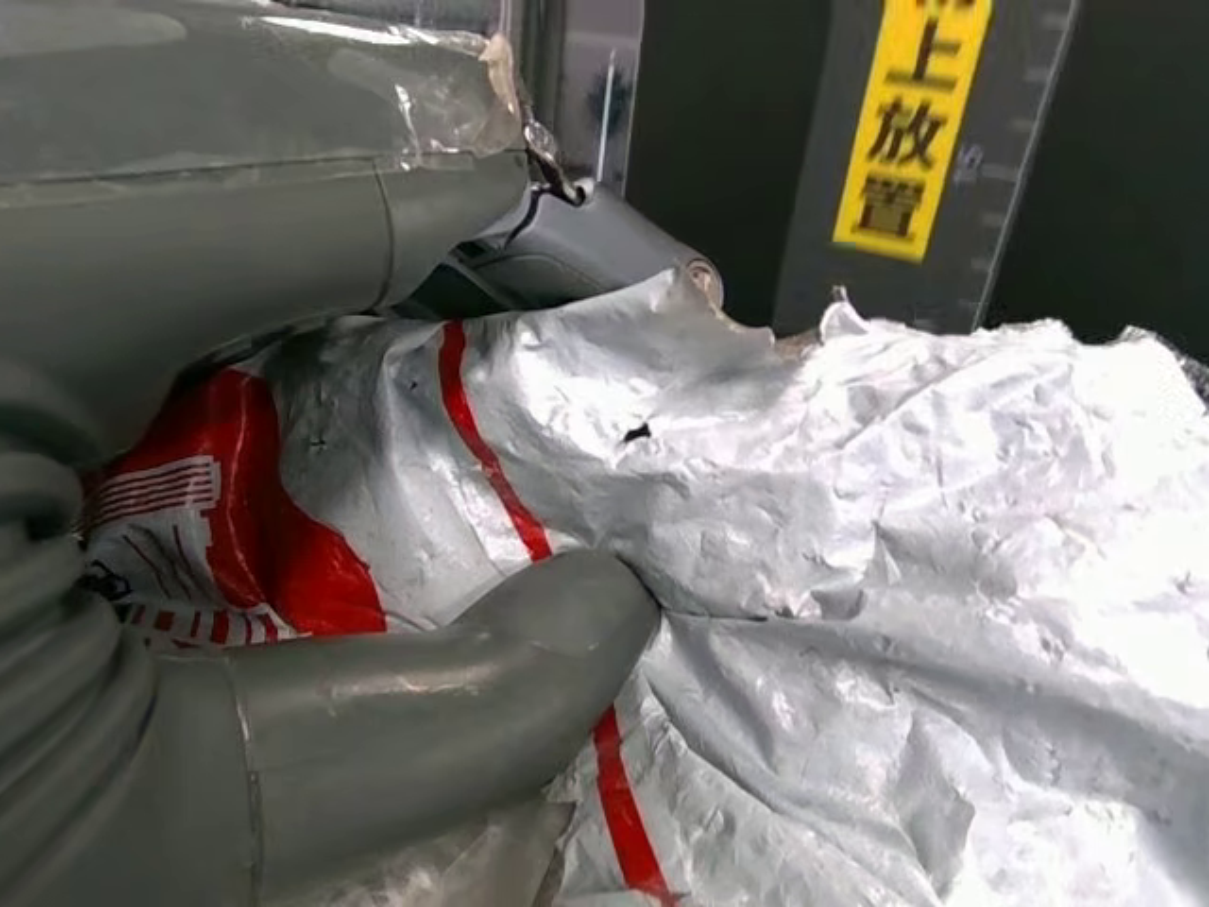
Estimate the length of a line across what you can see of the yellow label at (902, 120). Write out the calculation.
True span ≈ 2.1 cm
Opposite edges: (862, 111), (958, 133)
Span in pixels = √((958 − 862)² + (133 − 111)²) = 98 px
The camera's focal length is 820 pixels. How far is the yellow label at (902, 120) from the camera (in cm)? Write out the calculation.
Distance = focal length × true span / span in pixels = 820 × 2.1 / 98 = 17.6 cm
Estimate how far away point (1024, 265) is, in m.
0.179
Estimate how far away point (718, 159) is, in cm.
20.2
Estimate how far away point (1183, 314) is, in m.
0.168
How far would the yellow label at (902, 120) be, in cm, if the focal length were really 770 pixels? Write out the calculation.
Distance = focal length × true span / span in pixels = 770 × 2.1 / 98 = 16.5 cm
